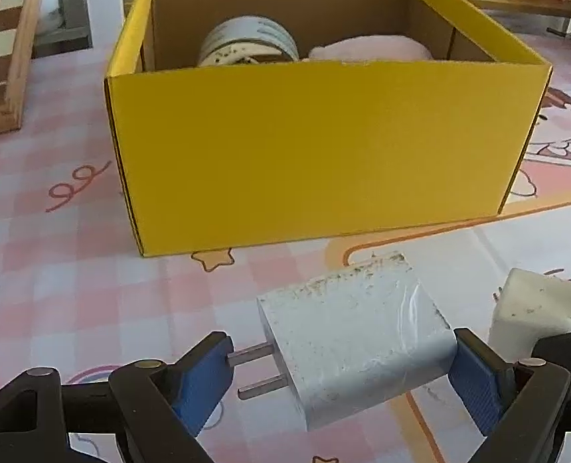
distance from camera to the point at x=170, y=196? 10.2 in
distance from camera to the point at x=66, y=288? 10.6 in
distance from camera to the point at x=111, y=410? 3.5 in
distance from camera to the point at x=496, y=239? 12.1 in
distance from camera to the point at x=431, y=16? 14.5 in
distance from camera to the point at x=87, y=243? 11.7 in
